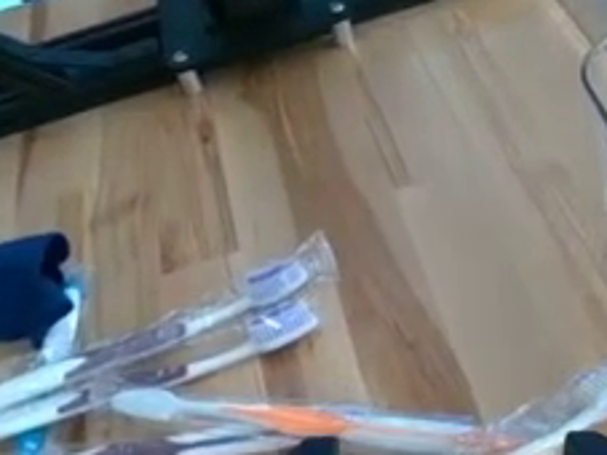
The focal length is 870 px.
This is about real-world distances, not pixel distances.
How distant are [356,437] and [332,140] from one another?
0.213 m

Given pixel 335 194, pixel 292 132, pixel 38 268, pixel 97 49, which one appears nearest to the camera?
pixel 38 268

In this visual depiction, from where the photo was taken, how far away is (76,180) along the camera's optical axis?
0.558 meters

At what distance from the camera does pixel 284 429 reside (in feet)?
1.217

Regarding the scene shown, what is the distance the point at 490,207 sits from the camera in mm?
445

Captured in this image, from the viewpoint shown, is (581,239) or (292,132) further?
(292,132)

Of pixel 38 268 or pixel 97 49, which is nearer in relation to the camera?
pixel 38 268

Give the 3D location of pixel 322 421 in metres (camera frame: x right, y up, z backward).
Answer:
(0.009, -0.083, -0.366)

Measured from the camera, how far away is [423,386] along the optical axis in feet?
1.226

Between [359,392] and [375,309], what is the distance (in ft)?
0.158

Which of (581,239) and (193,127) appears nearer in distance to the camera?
(581,239)

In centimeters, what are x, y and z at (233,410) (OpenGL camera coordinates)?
(-3.0, -8.1, -38.3)

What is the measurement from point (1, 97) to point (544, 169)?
37.5cm

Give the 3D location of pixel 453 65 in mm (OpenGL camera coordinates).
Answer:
(94, 100, -544)

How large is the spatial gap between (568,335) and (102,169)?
316 mm

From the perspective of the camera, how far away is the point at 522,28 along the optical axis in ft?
1.817

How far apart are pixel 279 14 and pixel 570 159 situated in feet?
0.754

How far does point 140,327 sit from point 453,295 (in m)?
0.159

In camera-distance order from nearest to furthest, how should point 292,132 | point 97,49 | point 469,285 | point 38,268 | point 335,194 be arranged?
point 469,285 < point 38,268 < point 335,194 < point 292,132 < point 97,49

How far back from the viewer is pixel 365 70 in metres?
0.564

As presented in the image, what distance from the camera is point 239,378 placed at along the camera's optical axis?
405 mm

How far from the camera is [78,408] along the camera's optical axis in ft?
1.348

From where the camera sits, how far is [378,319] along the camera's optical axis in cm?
41.0
